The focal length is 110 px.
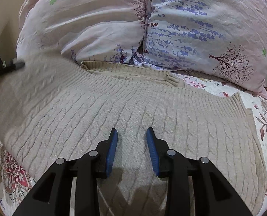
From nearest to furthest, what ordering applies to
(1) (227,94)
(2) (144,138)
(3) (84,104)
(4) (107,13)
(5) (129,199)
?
(5) (129,199) < (2) (144,138) < (3) (84,104) < (4) (107,13) < (1) (227,94)

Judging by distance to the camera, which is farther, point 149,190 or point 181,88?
point 181,88

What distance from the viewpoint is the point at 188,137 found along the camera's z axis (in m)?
0.112

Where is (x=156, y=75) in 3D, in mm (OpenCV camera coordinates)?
(45, -61, 209)

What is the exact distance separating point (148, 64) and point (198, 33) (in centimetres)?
13.4

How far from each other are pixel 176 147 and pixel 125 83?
13.7 cm

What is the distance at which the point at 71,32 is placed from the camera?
179 mm

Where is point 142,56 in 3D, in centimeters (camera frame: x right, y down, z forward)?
(2.0, -11.9, 24.2)

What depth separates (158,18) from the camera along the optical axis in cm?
17.5

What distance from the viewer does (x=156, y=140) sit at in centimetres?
9.6

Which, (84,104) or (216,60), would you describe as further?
(216,60)

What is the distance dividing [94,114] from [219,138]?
0.159 m

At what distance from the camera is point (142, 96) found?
0.168 metres

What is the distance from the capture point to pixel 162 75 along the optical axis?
20.7 centimetres

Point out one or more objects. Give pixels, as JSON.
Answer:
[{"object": "beige cable-knit sweater", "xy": [132, 113]}]

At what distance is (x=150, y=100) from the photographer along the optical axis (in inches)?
6.32

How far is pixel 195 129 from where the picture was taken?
0.393 ft

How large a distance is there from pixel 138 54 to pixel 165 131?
19.5 cm
